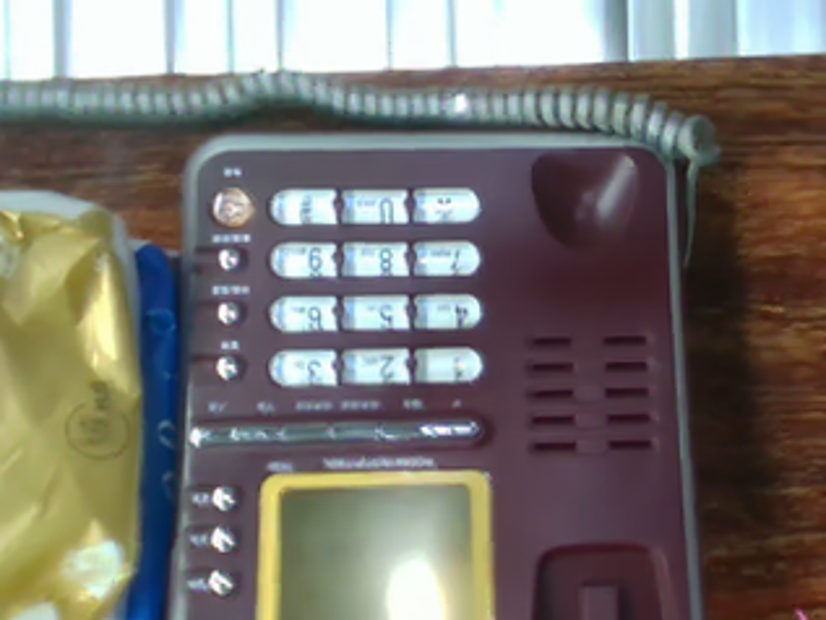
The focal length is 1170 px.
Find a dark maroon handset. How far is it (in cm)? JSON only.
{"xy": [436, 616], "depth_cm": 36.0}
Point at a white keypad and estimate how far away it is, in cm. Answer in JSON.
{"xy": [303, 207], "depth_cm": 38.7}
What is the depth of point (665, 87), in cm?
42.3
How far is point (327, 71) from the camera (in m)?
0.421
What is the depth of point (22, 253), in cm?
33.6
